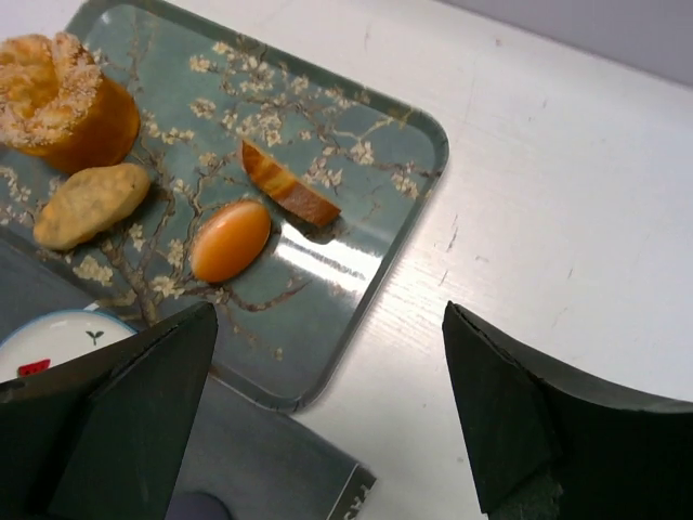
the spot at pixel (x=434, y=421) depth value: 14.0 inches.
camera range to the spot at pixel (x=587, y=388): 3.0 inches.
the spot at pixel (x=341, y=168) range from camera: 16.1 inches.
distance from camera to the spot at pixel (x=460, y=170): 15.7 inches.
the spot at pixel (x=112, y=28) camera depth: 18.9 inches.
the spot at pixel (x=40, y=208) depth (from camera): 17.4 inches.
